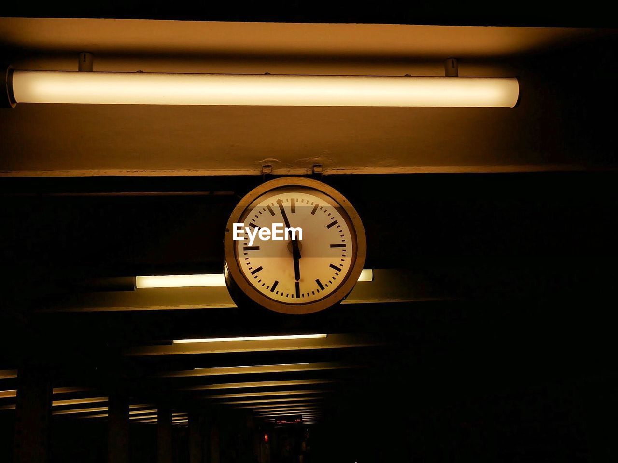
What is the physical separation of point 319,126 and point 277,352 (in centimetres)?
532

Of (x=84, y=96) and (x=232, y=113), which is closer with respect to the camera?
(x=84, y=96)

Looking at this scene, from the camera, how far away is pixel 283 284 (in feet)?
8.58

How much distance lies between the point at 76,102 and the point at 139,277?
310 cm

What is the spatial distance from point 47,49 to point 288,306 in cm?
176

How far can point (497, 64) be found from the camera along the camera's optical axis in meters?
3.08

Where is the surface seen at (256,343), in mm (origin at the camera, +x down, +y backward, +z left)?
(1595, -7945, 744)

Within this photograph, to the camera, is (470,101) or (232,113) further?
(232,113)

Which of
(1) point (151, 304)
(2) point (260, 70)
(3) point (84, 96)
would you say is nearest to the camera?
(3) point (84, 96)

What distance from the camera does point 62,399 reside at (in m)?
11.6

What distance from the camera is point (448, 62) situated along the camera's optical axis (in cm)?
297

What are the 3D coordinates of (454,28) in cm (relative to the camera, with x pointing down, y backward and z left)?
(-102, -281, -73)

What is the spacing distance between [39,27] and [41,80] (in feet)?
1.35

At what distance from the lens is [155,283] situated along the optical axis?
17.5ft

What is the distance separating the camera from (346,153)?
3.29 metres

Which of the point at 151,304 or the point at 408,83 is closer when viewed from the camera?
the point at 408,83

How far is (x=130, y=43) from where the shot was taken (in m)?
2.78

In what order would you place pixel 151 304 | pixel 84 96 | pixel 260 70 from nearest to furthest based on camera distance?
pixel 84 96, pixel 260 70, pixel 151 304

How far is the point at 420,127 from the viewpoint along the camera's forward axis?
329cm

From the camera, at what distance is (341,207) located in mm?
2781

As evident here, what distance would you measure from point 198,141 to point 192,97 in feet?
2.32

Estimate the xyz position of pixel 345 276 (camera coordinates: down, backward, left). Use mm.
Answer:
(211, -2645, -175)

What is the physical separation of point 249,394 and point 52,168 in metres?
11.4
